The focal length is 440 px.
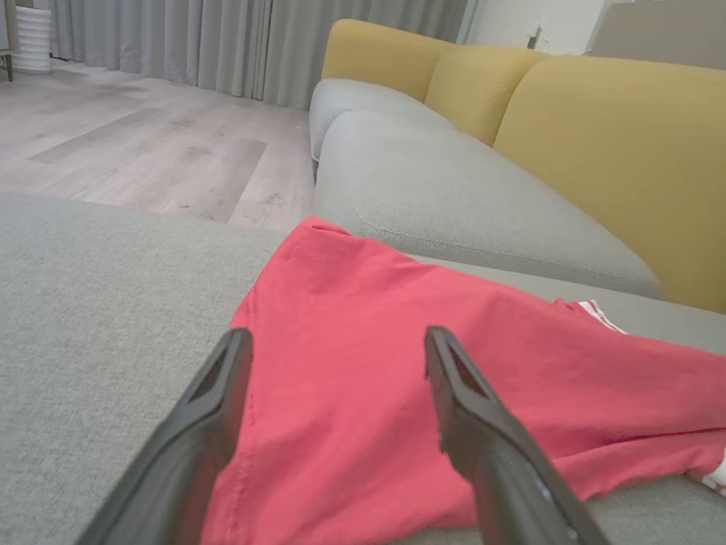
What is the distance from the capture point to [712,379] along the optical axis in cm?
27.3

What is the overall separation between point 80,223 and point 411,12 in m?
3.608

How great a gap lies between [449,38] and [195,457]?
395.0cm

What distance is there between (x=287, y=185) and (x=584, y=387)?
163.7 centimetres

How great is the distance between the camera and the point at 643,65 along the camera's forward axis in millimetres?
1064

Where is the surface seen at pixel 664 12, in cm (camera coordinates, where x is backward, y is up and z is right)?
(-135.8, 77.2, 89.7)

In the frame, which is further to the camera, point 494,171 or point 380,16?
point 380,16

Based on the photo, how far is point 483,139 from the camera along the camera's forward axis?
5.796ft

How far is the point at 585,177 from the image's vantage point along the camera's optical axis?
109.8 centimetres

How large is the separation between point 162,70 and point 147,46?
0.189 metres

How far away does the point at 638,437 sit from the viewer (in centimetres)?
25.2

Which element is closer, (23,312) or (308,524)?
(308,524)

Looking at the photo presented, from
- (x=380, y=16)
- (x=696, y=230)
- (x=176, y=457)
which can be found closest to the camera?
(x=176, y=457)

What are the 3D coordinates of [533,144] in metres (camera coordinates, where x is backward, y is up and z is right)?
(-1.389, 0.388, 0.519)

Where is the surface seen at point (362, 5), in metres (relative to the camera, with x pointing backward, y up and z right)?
(-3.328, 1.964, -0.010)

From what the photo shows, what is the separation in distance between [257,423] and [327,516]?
5.5cm

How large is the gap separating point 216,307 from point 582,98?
1.225 m

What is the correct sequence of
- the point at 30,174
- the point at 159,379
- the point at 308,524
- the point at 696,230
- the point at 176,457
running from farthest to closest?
1. the point at 30,174
2. the point at 696,230
3. the point at 159,379
4. the point at 308,524
5. the point at 176,457

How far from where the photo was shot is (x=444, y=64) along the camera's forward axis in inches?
99.05

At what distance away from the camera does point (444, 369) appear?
9.3 centimetres

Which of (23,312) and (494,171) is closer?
(23,312)

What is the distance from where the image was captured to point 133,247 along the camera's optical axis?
13.64 inches

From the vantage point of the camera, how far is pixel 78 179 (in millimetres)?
1373
